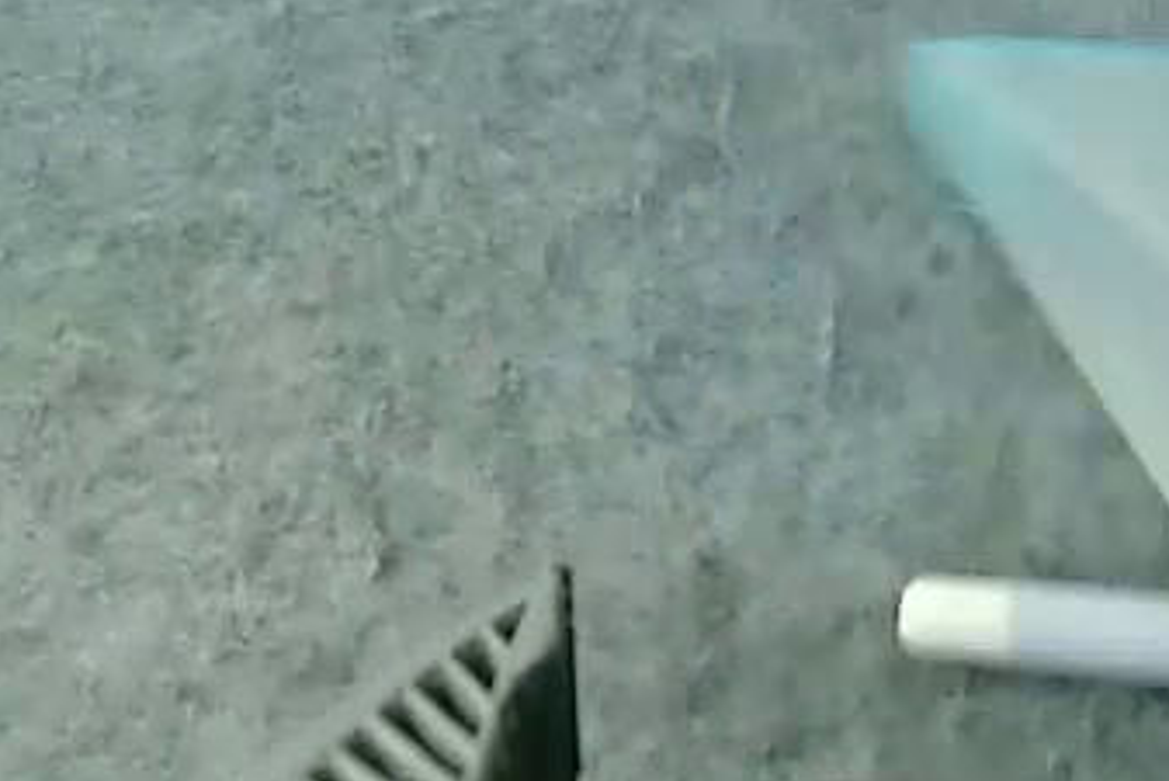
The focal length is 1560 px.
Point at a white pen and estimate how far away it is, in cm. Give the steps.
Location: (1077, 633)
Edge pixels: (1090, 677), (1098, 587)
Apparent span = √((1098 − 1090)² + (677 − 587)²) = 90 px
Actual span ≈ 1.2 cm
Depth = focal length × actual span ÷ apparent span = 1560 × 1.2 ÷ 90 = 20.8 cm
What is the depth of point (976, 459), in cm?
23.6
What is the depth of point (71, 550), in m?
0.237
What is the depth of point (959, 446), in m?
0.237
